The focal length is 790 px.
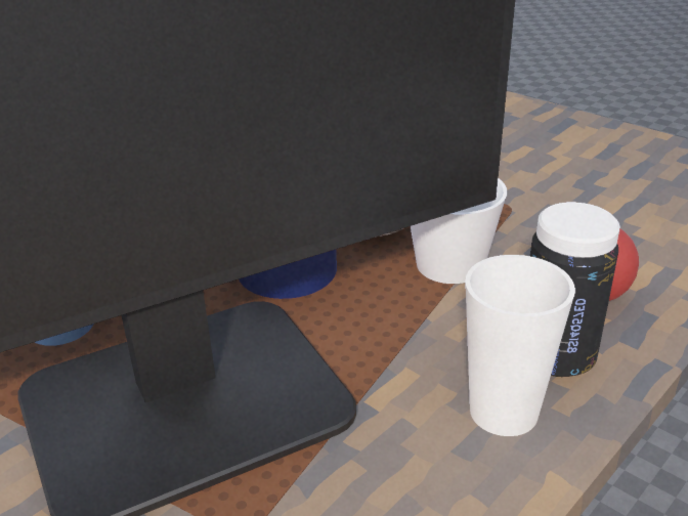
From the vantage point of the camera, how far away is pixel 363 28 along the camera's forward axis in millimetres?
506

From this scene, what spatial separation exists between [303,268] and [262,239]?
14.5 cm

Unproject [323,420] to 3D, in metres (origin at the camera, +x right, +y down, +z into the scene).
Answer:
(-0.015, 0.115, 0.561)

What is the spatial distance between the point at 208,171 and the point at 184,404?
0.596 ft

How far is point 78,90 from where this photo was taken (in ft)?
1.435

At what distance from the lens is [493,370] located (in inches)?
20.71

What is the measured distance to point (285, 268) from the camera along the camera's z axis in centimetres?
68.4

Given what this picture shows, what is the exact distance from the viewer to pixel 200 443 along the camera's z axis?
54.4cm

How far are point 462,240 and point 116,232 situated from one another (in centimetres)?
30.9

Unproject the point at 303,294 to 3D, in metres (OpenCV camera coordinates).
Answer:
(-0.036, 0.032, 0.703)

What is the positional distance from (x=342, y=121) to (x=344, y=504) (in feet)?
0.827

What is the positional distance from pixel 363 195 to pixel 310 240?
50mm

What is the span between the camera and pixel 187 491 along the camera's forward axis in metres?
0.515

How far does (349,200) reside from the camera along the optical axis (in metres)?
0.568

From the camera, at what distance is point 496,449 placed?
21.66 inches

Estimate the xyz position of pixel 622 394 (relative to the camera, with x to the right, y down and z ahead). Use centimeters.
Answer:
(20.8, 10.2, 59.4)

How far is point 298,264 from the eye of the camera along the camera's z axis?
2.247ft
